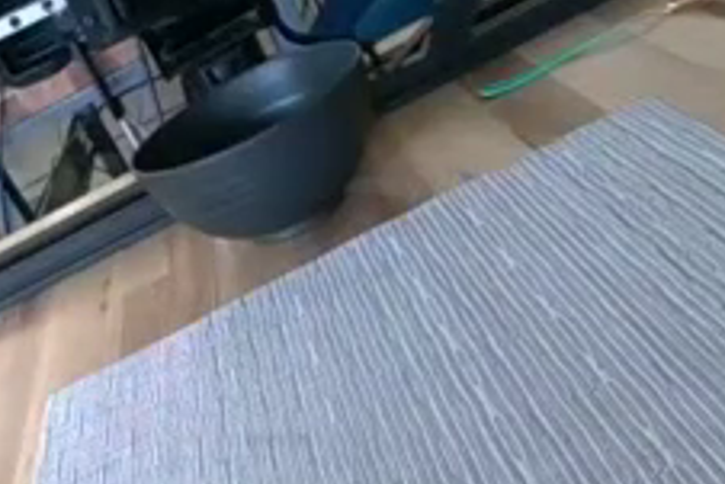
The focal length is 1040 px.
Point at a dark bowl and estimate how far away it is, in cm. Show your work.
Location: (248, 161)
Edges: (164, 203), (368, 101)
Size in pixels = sqrt((368 - 164)**2 + (203 - 101)**2) = 228 px
Actual size ~ 13.2 cm
Distance from the camera = focal length * actual size / size in pixels = 1040 * 13.2 / 228 = 60.2 cm
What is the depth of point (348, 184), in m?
0.625
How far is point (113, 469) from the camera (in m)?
0.491
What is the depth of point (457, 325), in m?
0.449
